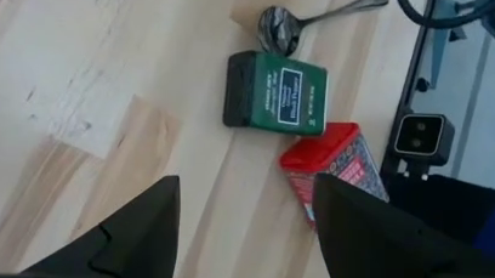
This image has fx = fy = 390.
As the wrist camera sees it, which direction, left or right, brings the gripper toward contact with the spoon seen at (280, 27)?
right
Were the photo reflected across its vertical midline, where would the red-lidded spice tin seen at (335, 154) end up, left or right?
left
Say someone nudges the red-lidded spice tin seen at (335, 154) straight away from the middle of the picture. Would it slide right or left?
right
